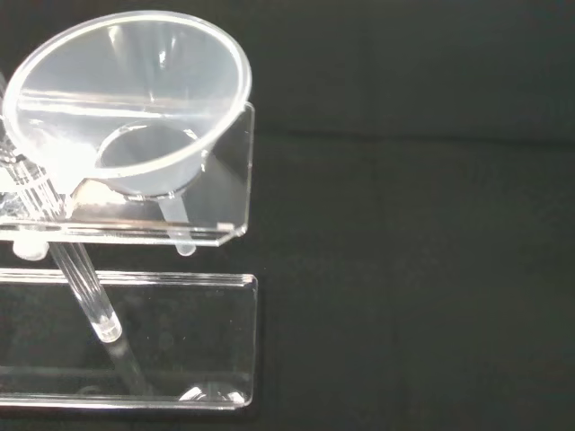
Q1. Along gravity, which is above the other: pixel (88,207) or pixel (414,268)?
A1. pixel (88,207)

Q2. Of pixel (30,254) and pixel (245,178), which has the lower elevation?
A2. pixel (30,254)

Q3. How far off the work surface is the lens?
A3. 36.3 cm

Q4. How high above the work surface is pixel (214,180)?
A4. 18.4 cm

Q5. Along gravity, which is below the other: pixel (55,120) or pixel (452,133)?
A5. pixel (452,133)

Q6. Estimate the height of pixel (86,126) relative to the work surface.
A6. 20.1 cm

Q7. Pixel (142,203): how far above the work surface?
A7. 18.3 cm

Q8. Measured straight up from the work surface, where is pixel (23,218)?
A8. 18.0 cm

